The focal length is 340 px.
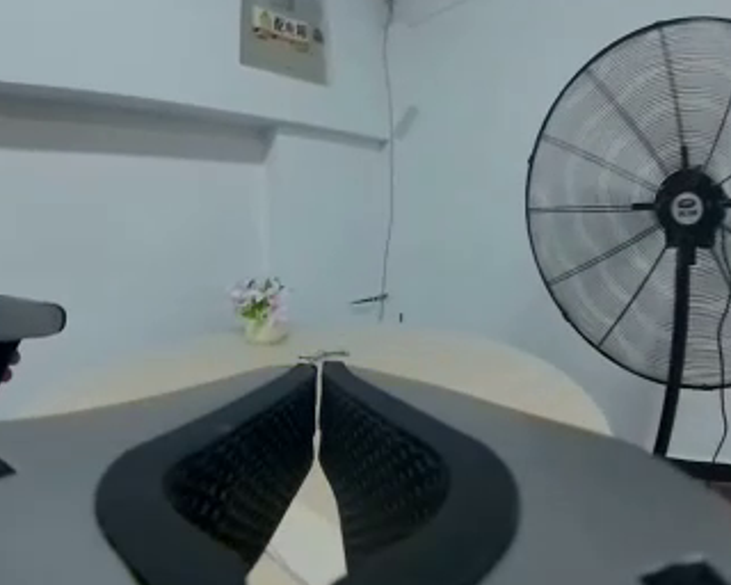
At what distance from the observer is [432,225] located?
1763 mm

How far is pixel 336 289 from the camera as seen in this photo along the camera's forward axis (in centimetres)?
161.6

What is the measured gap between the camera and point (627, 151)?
654 mm

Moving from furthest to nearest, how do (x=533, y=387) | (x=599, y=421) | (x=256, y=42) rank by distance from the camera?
(x=256, y=42) → (x=533, y=387) → (x=599, y=421)

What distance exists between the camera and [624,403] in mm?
1282

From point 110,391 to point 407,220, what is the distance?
5.192 feet

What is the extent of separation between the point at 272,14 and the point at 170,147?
0.760 m

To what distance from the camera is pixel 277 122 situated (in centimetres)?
122.7

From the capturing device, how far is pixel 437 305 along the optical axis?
1.844 metres

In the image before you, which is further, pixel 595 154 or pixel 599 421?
pixel 595 154

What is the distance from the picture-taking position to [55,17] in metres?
0.562

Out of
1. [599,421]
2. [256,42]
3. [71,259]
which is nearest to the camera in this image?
[599,421]

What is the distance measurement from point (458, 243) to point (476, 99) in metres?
0.703

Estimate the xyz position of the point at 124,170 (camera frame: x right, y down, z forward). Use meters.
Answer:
(-0.818, -0.377, 0.954)

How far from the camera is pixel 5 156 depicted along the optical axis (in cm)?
66.7

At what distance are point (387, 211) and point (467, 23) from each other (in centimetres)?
105.5

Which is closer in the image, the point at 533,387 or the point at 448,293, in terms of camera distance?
the point at 533,387

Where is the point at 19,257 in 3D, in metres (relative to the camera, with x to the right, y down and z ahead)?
(-1.038, -0.038, 0.763)

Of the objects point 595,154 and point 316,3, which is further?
point 316,3

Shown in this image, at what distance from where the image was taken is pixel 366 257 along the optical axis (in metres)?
1.728

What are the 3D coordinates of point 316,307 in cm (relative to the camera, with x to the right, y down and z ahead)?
(-21.5, 6.9, 154.1)

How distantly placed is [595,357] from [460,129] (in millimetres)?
1177

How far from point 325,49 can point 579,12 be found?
1163 millimetres
